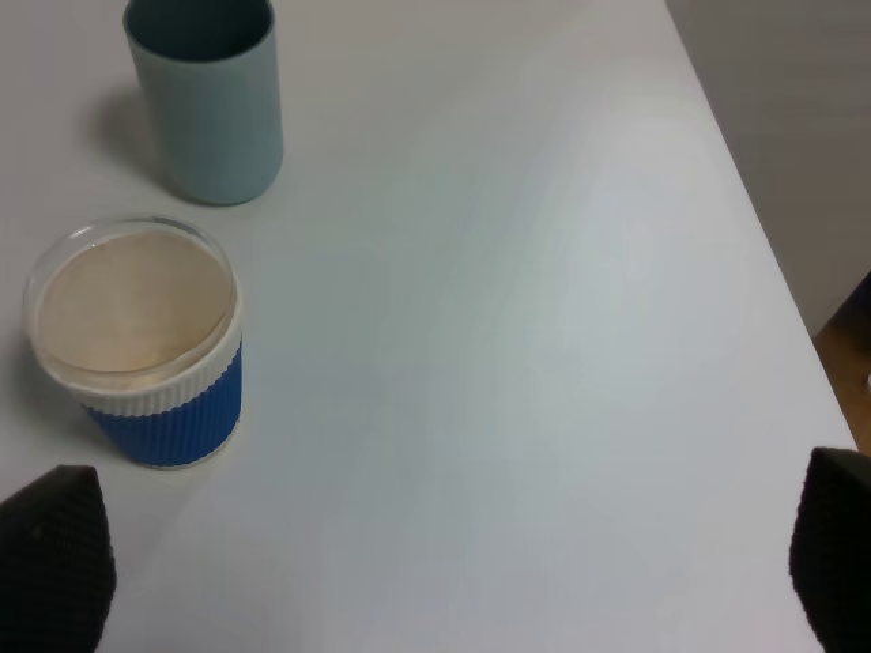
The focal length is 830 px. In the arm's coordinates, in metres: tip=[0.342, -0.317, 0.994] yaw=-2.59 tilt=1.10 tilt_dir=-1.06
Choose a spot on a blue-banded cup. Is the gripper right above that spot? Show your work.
Blue-banded cup: at (155, 402)
Where the gripper would land: below the image
Offset right in the image ≈ -0.084 m
Offset up in the image ≈ 0.117 m
Image right, in the arm's axes = (cos(yaw), sin(yaw)) = (cos(-2.59), sin(-2.59)) = (-0.852, -0.524)
Image up, in the arm's axes = (-sin(yaw), cos(yaw)) = (0.524, -0.852)
Move = offset right × image right + offset up × image up = -0.084 × (-0.852, -0.524) + 0.117 × (0.524, -0.852) = (0.133, -0.056) m
Target = tip + move = (0.342, -0.317) + (0.133, -0.056) = (0.475, -0.373) m
Distance to move = √(0.133² + (-0.056)²) = 0.144 m
Lined up (within 0.02 m)? 0.144 ≥ 0.02, so no
